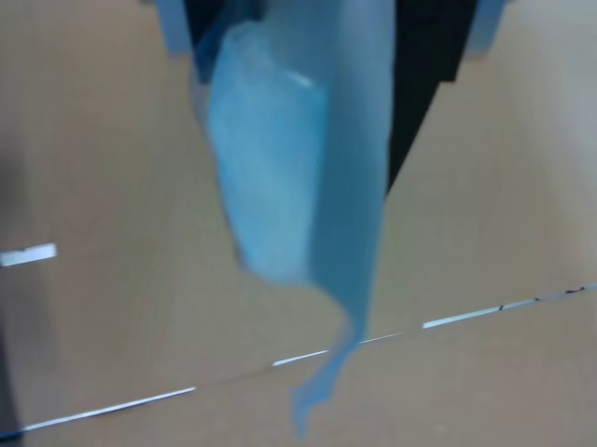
The z-distance from the camera to pixel (475, 219) is 0.316 m.
The distance of pixel (332, 345) from pixel (160, 365) is about 0.085 m.
Seen from the camera, pixel (377, 253) lies at a depth of 0.305 m.
The depth of pixel (559, 264) is 0.316 m.
In this image, the depth of pixel (70, 416) is roughly 0.270 m.
